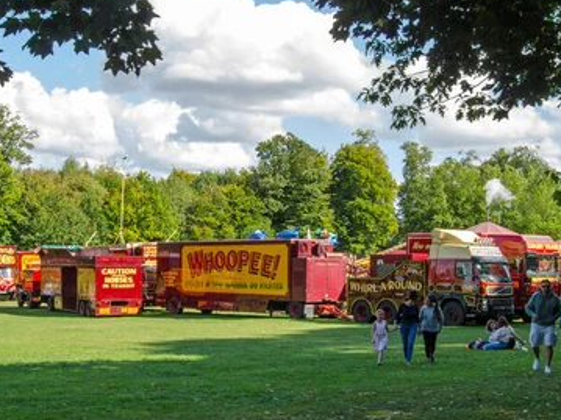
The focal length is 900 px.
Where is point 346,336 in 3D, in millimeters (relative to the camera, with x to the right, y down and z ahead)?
(2037, 3934, 27958)

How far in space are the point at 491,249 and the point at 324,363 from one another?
16.8m

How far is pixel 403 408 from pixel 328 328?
64.5ft

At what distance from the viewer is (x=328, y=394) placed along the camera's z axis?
14147mm

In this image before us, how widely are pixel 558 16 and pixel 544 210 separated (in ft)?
221

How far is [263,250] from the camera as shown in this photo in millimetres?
39451

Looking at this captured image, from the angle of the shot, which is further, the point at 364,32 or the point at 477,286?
the point at 477,286

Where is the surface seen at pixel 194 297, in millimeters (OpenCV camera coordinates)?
(-4103, 4175, 42711)

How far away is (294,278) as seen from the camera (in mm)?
38089

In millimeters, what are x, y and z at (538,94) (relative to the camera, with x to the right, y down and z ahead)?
(3058, -1372, 10694)

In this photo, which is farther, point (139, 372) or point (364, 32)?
point (139, 372)

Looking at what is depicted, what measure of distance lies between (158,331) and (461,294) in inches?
444

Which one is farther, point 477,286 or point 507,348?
point 477,286

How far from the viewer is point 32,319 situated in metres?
38.8

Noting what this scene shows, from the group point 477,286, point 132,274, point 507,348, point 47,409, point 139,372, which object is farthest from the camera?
point 132,274

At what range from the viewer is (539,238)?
41.8 metres

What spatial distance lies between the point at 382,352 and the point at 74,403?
782 cm

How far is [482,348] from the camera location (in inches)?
877

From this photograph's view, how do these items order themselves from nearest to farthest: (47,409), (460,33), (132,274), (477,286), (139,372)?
(460,33)
(47,409)
(139,372)
(477,286)
(132,274)

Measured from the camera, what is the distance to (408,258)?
120 ft

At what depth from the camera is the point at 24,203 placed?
78.3 m

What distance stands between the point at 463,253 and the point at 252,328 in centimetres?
844

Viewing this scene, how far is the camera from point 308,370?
17.8 metres
